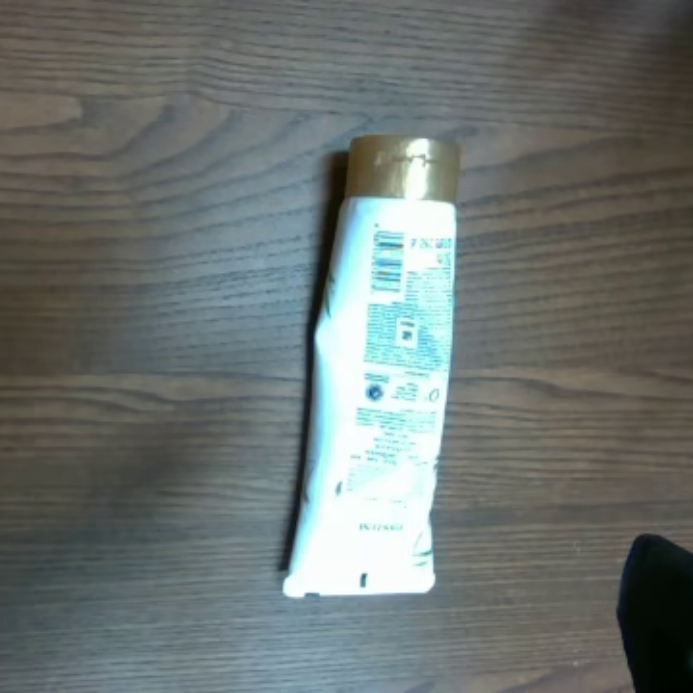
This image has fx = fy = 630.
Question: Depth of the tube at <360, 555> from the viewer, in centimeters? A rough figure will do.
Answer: About 29 centimeters.

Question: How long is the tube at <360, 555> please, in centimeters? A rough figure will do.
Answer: I'd guess 20 centimeters.

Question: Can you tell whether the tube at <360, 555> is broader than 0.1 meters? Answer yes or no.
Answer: no

